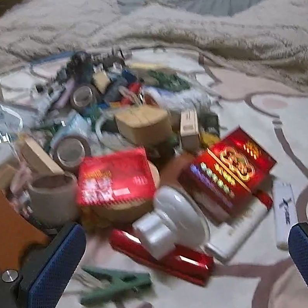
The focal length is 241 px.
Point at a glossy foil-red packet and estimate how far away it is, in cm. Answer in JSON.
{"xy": [227, 165], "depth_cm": 20.9}
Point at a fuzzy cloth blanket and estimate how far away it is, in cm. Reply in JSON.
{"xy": [225, 36], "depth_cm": 48.7}
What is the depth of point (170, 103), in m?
0.29
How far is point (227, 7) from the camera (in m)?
0.80
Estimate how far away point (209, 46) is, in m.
0.49
